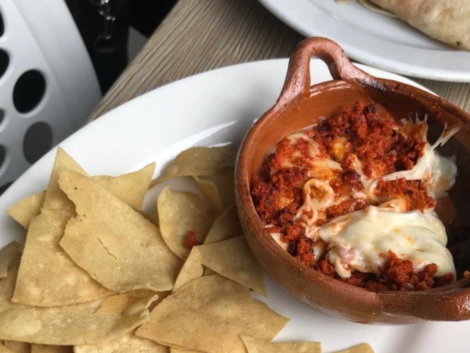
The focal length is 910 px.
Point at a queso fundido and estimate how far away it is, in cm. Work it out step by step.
Pixel: (361, 200)
Edge pixels: (269, 155), (450, 254)
Size in pixels = √((450 - 269)² + (254 - 155)²) = 206 px
Physical size ≈ 9.8 cm
Depth = focal length · physical size / size in pixels = 910 · 9.8 / 206 = 43.3 cm
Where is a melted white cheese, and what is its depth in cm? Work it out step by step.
Pixel: (384, 237)
Edge pixels: (321, 238), (446, 241)
Size in pixels = √((446 - 321)² + (241 - 238)²) = 125 px
Physical size ≈ 5.6 cm
Depth = focal length · physical size / size in pixels = 910 · 5.6 / 125 = 40.8 cm
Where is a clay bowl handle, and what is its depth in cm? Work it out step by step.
Pixel: (303, 71)
Edge pixels: (285, 78), (348, 58)
Size in pixels = √((348 - 285)² + (78 - 58)²) = 66 px
Physical size ≈ 3.2 cm
Depth = focal length · physical size / size in pixels = 910 · 3.2 / 66 = 44.1 cm
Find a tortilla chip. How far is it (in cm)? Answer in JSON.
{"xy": [53, 320], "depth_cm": 42.1}
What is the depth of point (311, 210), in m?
0.427
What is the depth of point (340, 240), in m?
0.414
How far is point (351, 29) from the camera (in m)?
0.506
